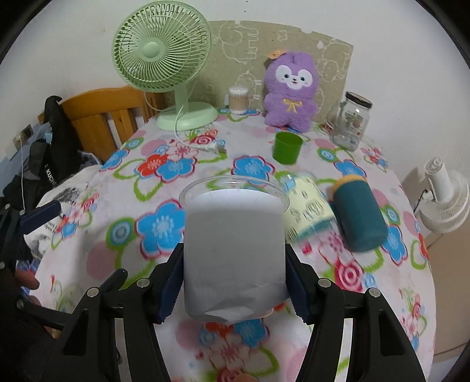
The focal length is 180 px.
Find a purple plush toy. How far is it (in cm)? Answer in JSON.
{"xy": [289, 91], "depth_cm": 35.4}
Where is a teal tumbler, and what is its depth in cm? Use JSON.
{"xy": [360, 216], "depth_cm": 19.2}
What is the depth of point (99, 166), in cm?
53.2
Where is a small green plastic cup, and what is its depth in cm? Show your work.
Pixel: (287, 147)
Opposite edges: (273, 145), (300, 151)
Size in the image = sqrt((300 - 273)^2 + (151 - 145)^2) = 28 px
Real size ≈ 4.9 cm
Depth = focal length * real size / size in the image = 180 * 4.9 / 28 = 31.5 cm
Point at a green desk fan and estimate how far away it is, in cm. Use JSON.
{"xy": [164, 59], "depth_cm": 24.4}
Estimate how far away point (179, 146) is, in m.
0.358
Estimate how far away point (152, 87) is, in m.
0.306
